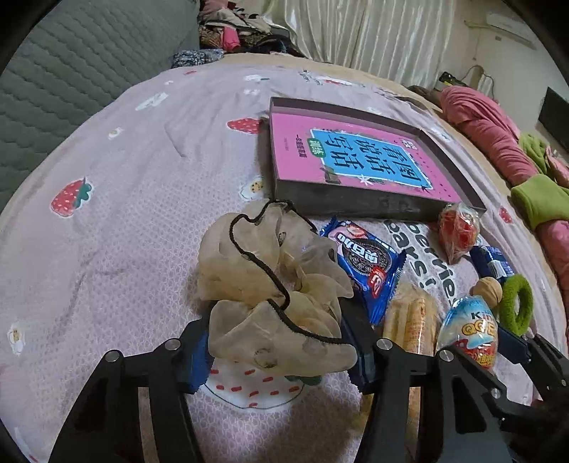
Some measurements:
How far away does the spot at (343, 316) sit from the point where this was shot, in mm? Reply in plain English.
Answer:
The spot at (343, 316) appears at a camera distance of 92 millimeters.
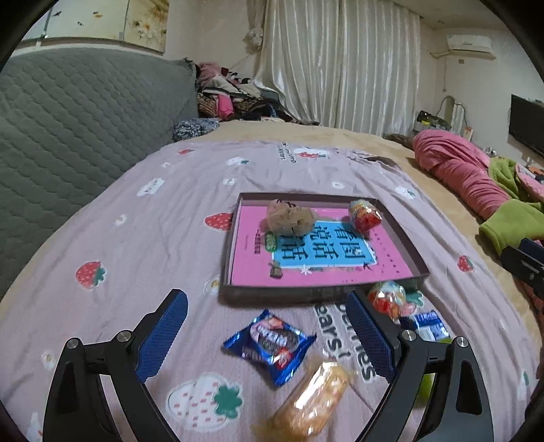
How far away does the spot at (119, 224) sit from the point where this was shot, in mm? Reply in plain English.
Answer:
The spot at (119, 224) appears at a camera distance of 343 millimeters.
